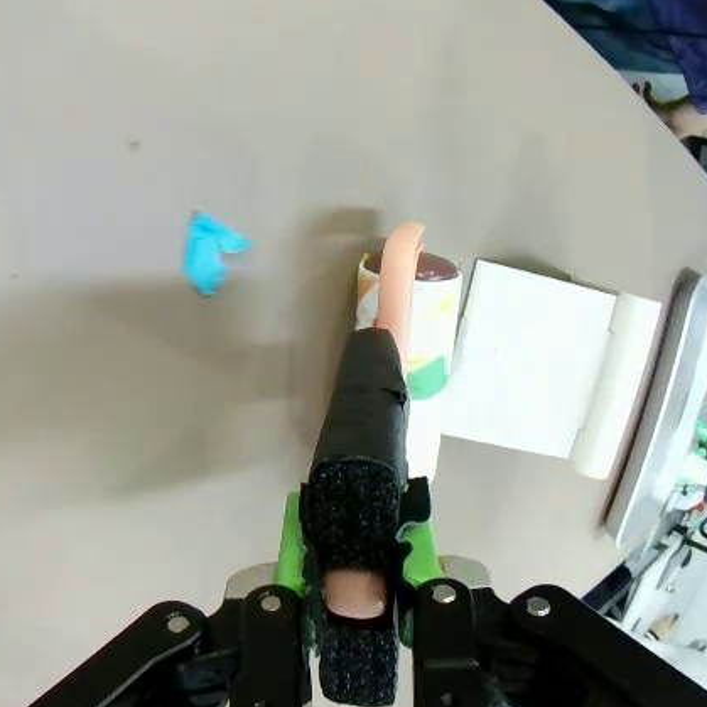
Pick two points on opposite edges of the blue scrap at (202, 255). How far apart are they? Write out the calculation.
Real span ≈ 2.3 cm
Opposite edges: (188, 276), (225, 226)
Apparent span = √((225 − 188)² + (276 − 226)²) = 62 px
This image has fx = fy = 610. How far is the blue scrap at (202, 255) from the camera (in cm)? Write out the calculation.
Depth = focal length × real span ÷ apparent span = 610 × 2.3 ÷ 62 = 22.6 cm
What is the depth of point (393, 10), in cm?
24.0
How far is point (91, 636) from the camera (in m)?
0.231
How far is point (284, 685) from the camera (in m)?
0.079
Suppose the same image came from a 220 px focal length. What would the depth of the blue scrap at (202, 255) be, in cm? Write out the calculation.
Depth = focal length × real span ÷ apparent span = 220 × 2.3 ÷ 62 = 8.2 cm
